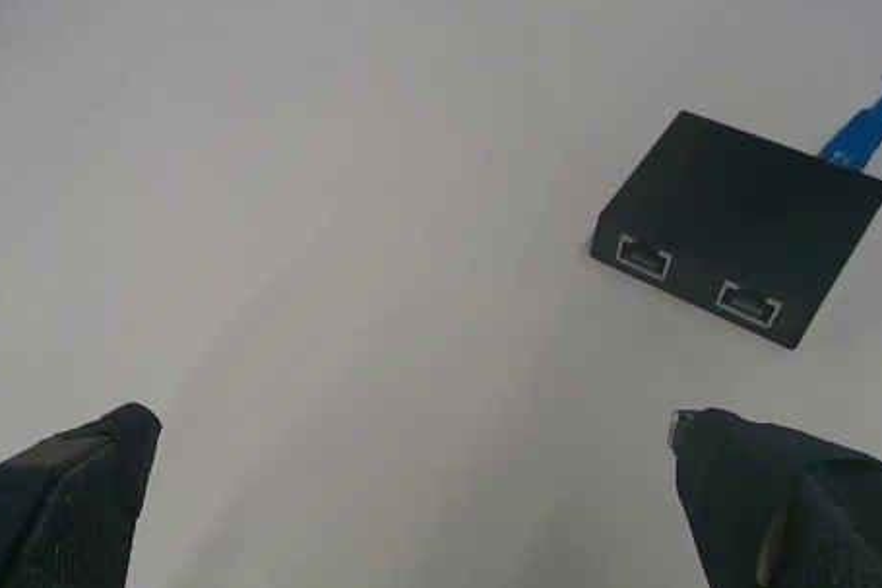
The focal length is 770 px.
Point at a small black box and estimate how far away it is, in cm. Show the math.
Location: (729, 220)
Opposite edges: (634, 173), (840, 267)
Apparent size = √((840 − 634)² + (267 − 173)²) = 226 px
True size ≈ 5.4 cm
Distance from the camera = focal length × true size / apparent size = 770 × 5.4 / 226 = 18.4 cm
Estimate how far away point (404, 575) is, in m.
0.166
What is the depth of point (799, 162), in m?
0.193
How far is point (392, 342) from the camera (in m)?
0.203
